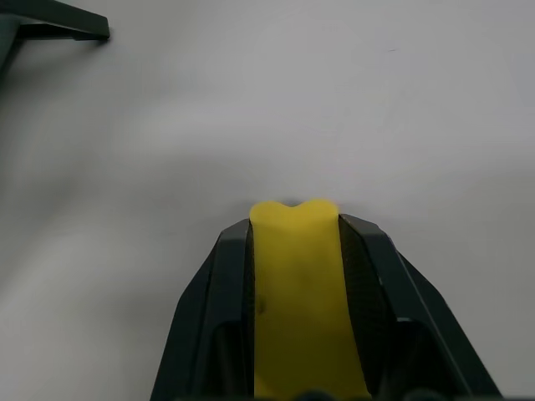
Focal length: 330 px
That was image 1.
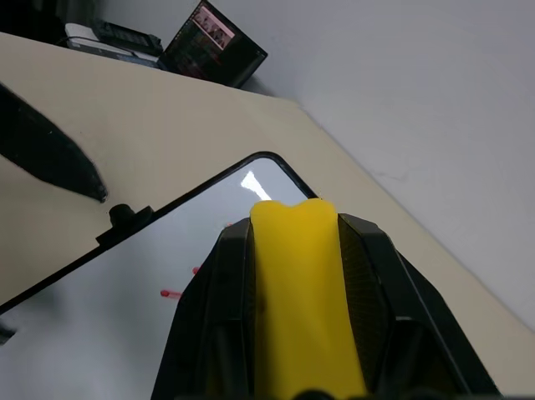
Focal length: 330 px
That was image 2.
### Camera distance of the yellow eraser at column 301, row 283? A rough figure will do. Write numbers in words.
nine centimetres

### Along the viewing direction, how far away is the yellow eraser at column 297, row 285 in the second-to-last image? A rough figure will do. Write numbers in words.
nine centimetres

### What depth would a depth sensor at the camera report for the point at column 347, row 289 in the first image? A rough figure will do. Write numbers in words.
eight centimetres

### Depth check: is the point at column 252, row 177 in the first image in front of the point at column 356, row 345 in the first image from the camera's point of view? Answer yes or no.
no

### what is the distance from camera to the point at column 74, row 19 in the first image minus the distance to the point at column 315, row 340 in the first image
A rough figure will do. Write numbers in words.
four centimetres

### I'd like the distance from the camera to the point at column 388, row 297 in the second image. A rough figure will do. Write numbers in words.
six centimetres

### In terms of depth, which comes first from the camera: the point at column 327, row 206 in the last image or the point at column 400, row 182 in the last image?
the point at column 327, row 206 in the last image

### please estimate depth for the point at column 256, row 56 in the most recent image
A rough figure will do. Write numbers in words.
seventy-eight centimetres

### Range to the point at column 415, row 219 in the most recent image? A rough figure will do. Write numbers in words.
sixty-three centimetres

